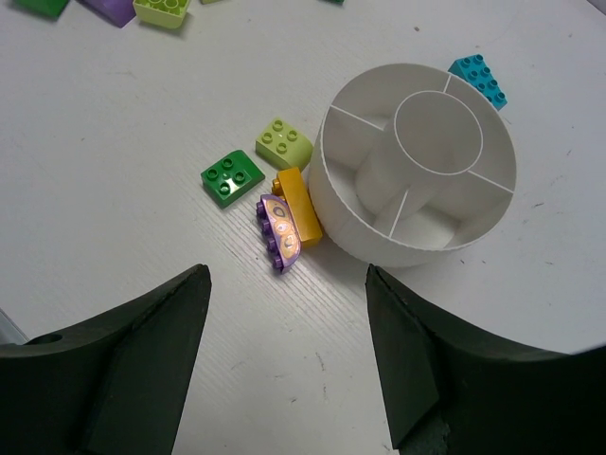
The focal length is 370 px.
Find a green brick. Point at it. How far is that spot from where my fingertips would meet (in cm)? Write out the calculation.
Where the fingertips would meet: pixel (287, 274), depth ≈ 14.9 cm
Green brick: pixel (234, 174), depth ≈ 31.5 cm
Ahead = object depth - fingertip depth = 31.5 - 14.9 = 16.6 cm
Right of the fingertips ≈ -5.2 cm
Down from the fingertips ≈ -6.6 cm
Straight-line distance = sqrt(ahead^2 + right^2 + down^2) = sqrt(16.6^2 + (-5.2)^2 + (-6.6)^2) = 18.6 cm
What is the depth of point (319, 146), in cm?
25.7
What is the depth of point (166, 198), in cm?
32.4
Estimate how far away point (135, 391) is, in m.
0.086
